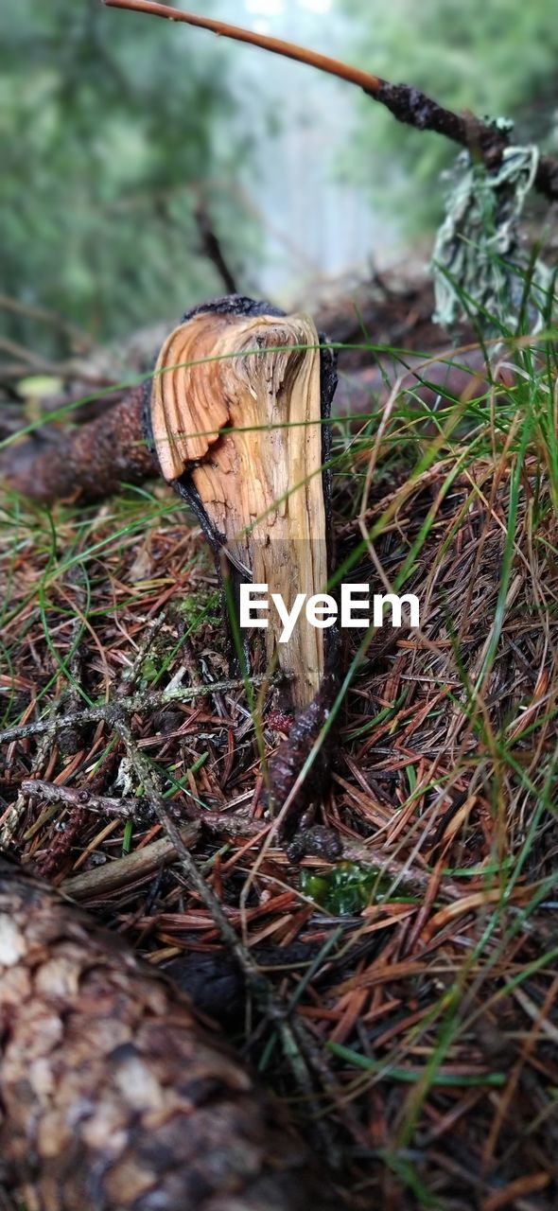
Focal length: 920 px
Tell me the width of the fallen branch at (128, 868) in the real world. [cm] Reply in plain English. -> The fallen branch at (128, 868) has a width of 0.8 cm.
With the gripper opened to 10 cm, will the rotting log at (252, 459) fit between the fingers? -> Yes
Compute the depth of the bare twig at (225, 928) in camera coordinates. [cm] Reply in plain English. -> The camera sees the bare twig at (225, 928) at a depth of 22.9 cm.
